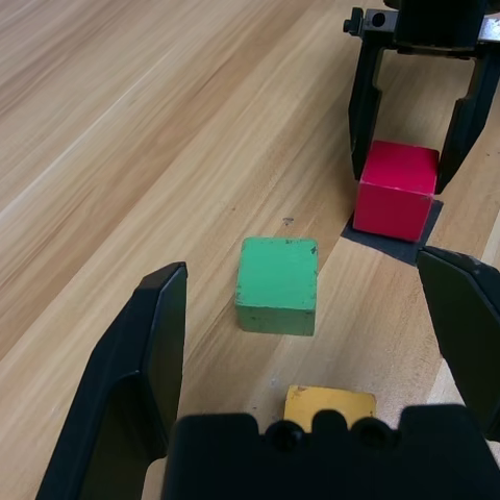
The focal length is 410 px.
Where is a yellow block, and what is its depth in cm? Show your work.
Location: (304, 401)
Edge pixels: (284, 407), (374, 413)
Size in pixels = √((374 − 284)² + (413 − 407)²) = 90 px
True size ≈ 3.8 cm
Depth = focal length × true size / size in pixels = 410 × 3.8 / 90 = 17.3 cm
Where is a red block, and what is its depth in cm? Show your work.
Location: (399, 179)
Edge pixels: (387, 235), (405, 145)
Size in pixels = √((405 − 387)² + (235 − 145)²) = 92 px
True size ≈ 5.4 cm
Depth = focal length × true size / size in pixels = 410 × 5.4 / 92 = 24.1 cm
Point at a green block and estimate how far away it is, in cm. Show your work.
Location: (276, 291)
Edge pixels: (274, 332), (279, 238)
Size in pixels = √((279 − 274)² + (332 − 238)²) = 94 px
True size ≈ 5.2 cm
Depth = focal length × true size / size in pixels = 410 × 5.2 / 94 = 22.7 cm
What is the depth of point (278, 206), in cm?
27.5
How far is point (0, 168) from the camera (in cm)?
31.6
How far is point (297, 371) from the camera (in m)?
0.221
